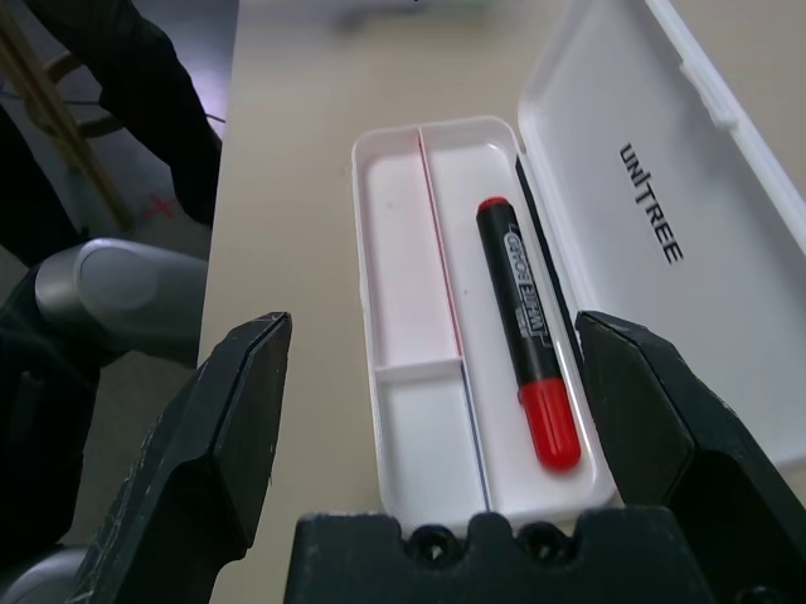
the marker depth:
19.2 cm
width (the marker):
1.6 cm
